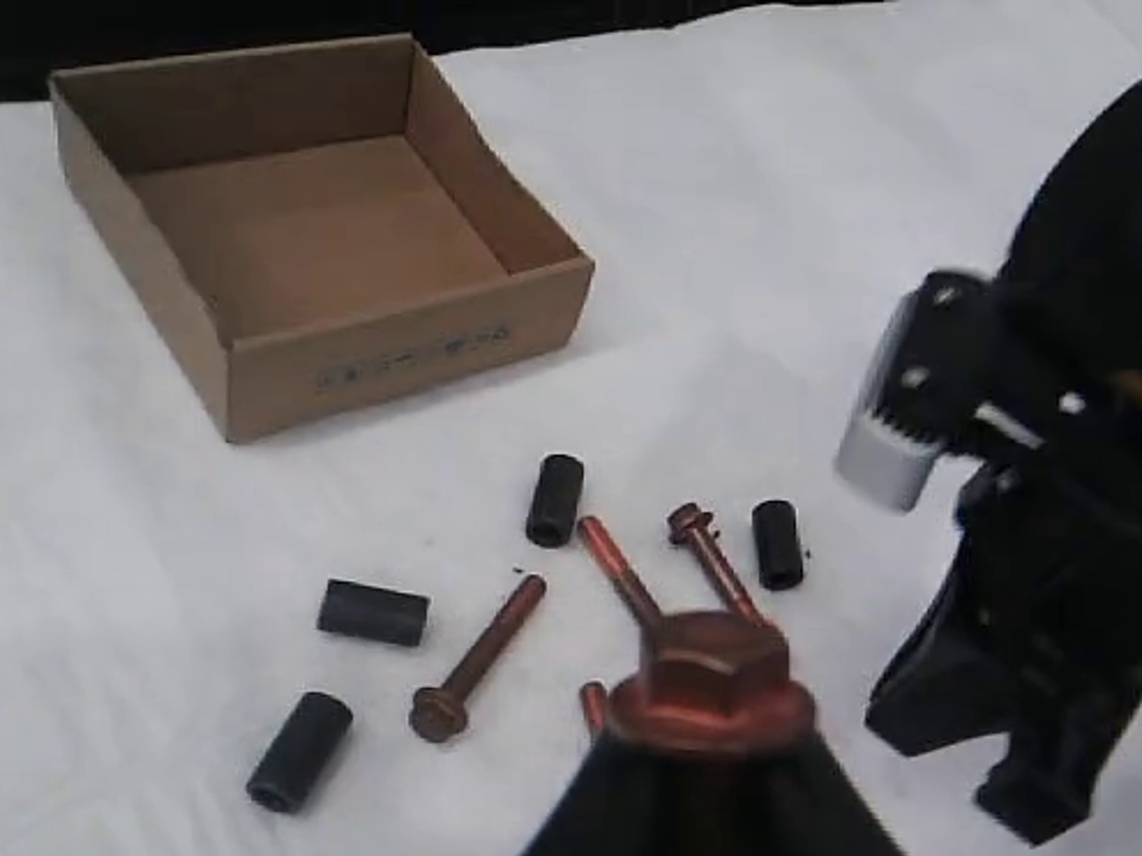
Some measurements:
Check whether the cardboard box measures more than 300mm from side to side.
No.
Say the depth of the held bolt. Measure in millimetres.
102
